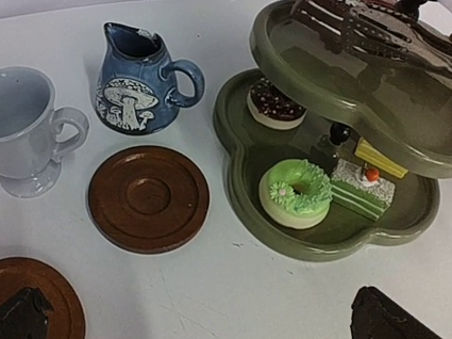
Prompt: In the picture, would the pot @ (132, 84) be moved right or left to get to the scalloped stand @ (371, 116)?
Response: Right.

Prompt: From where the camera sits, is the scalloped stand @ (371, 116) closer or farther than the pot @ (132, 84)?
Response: Closer.

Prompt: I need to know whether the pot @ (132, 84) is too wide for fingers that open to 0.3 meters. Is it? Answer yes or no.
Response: No.

